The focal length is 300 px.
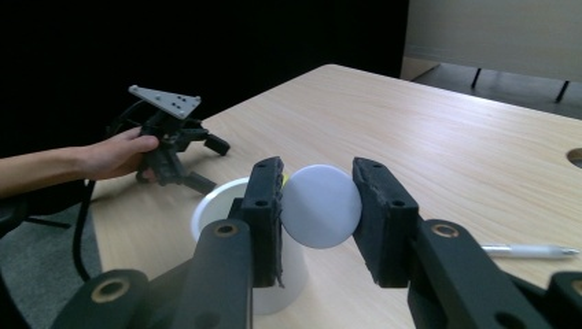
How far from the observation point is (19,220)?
389 mm

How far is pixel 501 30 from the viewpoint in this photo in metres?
1.453

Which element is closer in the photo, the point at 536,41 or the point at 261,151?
the point at 261,151

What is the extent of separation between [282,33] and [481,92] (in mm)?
1395

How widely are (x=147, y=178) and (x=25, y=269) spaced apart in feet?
4.402

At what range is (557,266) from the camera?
257 mm

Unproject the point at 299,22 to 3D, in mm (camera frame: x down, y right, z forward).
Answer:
(-524, 35, 1100)

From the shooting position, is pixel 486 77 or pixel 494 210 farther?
pixel 486 77

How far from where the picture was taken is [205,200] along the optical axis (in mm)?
268

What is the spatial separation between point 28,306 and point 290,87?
1.318 meters

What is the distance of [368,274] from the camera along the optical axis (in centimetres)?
28.4

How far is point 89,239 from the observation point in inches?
53.68

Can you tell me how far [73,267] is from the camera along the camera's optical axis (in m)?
1.262

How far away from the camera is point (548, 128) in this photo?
40.8 cm

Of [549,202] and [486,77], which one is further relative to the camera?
[486,77]

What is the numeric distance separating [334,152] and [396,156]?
8.9cm

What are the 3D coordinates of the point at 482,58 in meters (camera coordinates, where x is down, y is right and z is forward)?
(-0.563, 1.019, 1.571)
